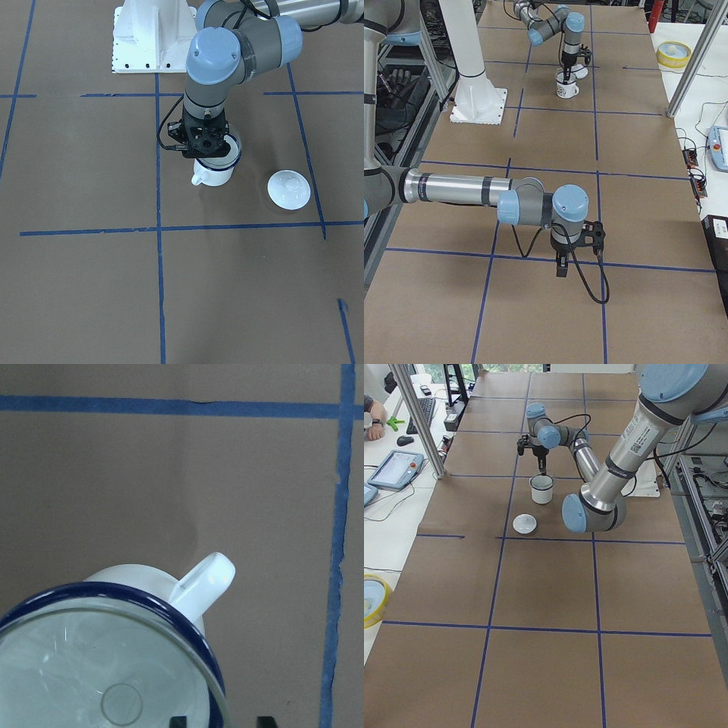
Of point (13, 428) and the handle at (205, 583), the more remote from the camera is point (13, 428).
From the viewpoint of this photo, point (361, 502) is 231 millimetres away.
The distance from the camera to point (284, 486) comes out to 231 millimetres.
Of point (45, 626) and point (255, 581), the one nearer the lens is point (45, 626).
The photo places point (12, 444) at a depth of 235 millimetres.
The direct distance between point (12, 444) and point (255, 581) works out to 184 millimetres.
